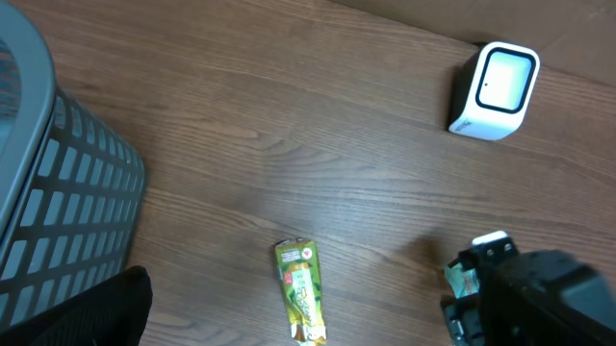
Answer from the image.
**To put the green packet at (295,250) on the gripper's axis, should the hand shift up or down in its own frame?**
Down

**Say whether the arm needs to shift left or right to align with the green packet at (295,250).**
Left

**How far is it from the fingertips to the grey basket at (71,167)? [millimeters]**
248 mm

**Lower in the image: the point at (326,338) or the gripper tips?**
The point at (326,338)

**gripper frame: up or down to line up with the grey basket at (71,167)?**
Down

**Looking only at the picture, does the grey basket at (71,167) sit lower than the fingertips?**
No

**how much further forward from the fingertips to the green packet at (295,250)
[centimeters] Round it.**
26 cm

